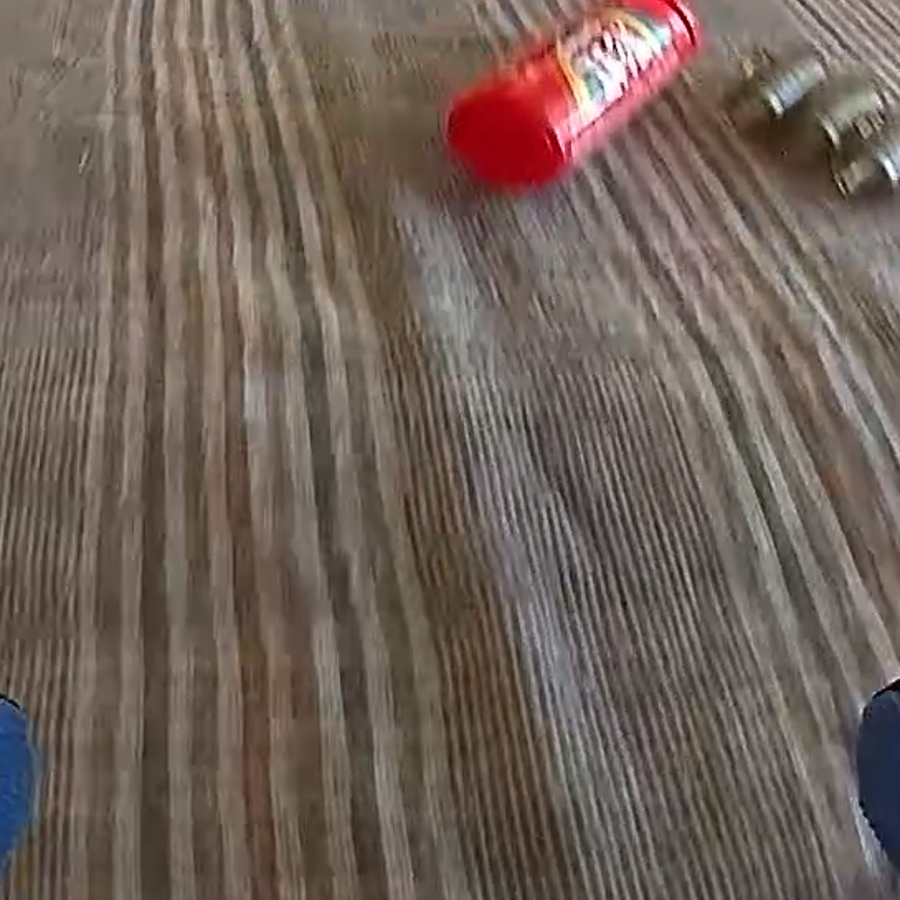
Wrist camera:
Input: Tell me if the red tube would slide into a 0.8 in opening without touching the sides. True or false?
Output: False
